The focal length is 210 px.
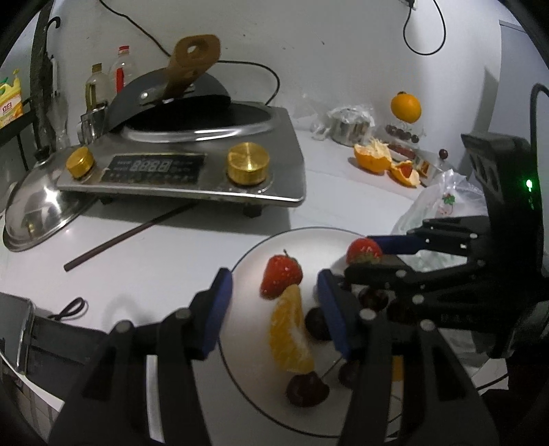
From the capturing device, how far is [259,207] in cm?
25.6

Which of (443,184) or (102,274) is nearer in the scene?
(102,274)

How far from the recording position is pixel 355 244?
0.528 feet

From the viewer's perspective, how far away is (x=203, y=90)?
0.31 metres

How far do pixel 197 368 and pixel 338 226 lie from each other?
22.9cm

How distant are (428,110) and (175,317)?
0.93 meters

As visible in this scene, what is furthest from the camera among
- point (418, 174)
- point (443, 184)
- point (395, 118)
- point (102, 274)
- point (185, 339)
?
point (395, 118)

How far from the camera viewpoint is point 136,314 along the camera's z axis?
0.467ft

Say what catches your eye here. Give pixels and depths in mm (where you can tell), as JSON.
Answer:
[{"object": "induction cooker", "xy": [192, 172], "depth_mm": 194}, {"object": "steel lid", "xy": [38, 213]}, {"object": "steel cup", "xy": [350, 127], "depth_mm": 510}, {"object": "white plate", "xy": [247, 268], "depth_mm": 165}, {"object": "dark chopstick", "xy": [126, 235], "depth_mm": 204}, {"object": "orange segment", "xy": [290, 336], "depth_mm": 122}]

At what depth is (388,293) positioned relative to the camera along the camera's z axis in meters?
0.17

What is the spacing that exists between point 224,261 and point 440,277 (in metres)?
0.18

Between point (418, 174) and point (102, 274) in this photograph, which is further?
point (418, 174)

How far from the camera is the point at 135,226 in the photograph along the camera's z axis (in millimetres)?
219

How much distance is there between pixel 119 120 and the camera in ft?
0.84

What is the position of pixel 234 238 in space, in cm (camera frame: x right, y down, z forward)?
(-4.3, 1.8, 23.0)

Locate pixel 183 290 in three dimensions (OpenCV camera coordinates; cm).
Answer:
(-8.1, 6.2, 17.1)

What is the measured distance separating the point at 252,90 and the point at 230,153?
1.546 ft

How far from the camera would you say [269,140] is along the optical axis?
257 mm
